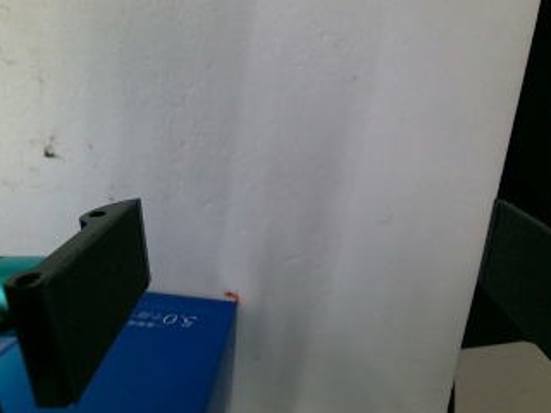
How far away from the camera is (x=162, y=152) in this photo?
21.3 centimetres

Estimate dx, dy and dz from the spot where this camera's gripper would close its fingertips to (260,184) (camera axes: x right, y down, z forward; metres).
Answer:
(-0.020, -0.019, 0.103)

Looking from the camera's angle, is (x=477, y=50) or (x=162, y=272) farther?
(x=162, y=272)

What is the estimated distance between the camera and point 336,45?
199 mm

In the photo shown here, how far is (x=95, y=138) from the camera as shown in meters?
0.213

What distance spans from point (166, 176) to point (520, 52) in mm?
206

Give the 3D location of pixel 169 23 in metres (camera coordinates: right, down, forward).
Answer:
(-0.057, -0.098, 0.199)

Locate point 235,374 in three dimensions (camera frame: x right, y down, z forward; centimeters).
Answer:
(-2.6, 10.8, 24.0)

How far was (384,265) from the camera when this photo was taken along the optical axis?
223 millimetres

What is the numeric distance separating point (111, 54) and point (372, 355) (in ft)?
0.773

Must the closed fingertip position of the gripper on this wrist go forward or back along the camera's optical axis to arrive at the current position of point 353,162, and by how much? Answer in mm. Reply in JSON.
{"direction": "forward", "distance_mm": 99}

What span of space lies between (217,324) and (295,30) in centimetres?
16.4

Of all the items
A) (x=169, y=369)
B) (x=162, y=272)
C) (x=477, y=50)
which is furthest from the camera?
(x=162, y=272)

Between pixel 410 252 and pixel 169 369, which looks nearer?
pixel 169 369

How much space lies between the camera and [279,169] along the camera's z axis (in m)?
0.213

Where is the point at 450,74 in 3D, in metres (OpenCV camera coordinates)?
(0.095, -0.072, 0.200)

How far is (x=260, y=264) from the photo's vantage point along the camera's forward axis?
22.5 centimetres

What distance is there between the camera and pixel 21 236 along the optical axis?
0.742ft

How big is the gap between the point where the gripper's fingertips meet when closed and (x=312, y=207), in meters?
0.105

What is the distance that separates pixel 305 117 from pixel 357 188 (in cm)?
5.0

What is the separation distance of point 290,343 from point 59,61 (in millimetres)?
212

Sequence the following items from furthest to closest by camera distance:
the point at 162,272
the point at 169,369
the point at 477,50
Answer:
the point at 162,272, the point at 477,50, the point at 169,369

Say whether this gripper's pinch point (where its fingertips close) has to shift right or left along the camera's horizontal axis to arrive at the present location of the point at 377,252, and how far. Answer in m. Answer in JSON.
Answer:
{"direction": "right", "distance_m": 0.049}

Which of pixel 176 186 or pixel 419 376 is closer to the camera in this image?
pixel 176 186

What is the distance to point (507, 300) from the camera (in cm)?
9.4

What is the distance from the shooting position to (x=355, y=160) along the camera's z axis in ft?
0.691

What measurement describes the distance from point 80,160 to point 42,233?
0.170 ft
